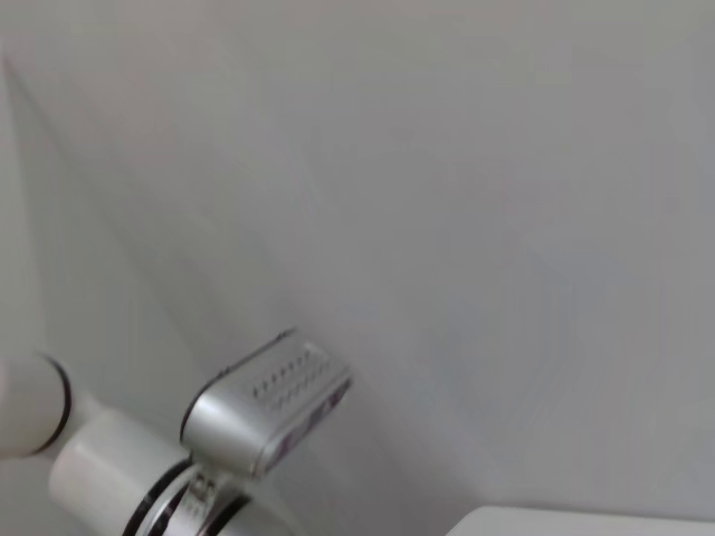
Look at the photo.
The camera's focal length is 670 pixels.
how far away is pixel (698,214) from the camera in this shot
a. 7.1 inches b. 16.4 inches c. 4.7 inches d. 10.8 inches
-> b.
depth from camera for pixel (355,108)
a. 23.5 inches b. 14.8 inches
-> a.
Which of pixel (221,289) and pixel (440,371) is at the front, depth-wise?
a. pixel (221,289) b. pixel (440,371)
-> b.
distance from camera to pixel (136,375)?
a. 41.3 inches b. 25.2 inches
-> a.
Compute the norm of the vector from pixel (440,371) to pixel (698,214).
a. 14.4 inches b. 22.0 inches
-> a.
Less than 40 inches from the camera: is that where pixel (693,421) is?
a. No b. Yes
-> b.
